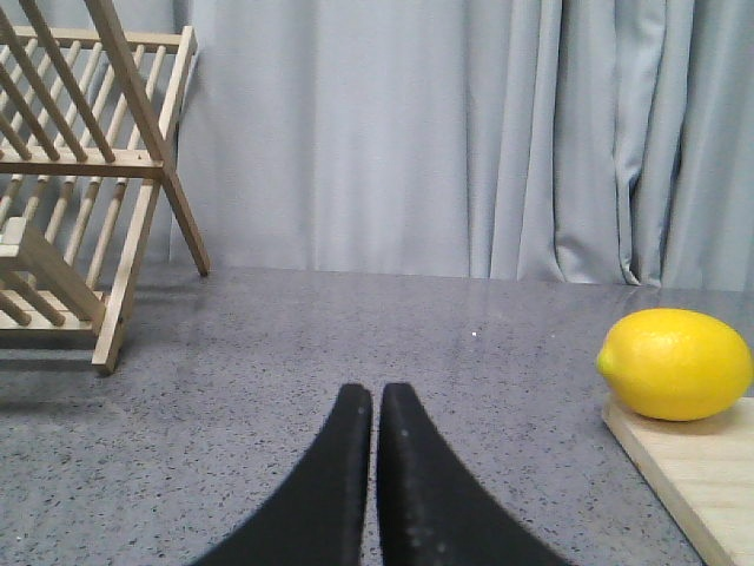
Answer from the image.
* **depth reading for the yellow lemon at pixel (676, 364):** 317 mm.
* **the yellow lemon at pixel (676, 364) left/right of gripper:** Right.
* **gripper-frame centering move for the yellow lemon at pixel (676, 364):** 164 mm to the right, 93 mm down.
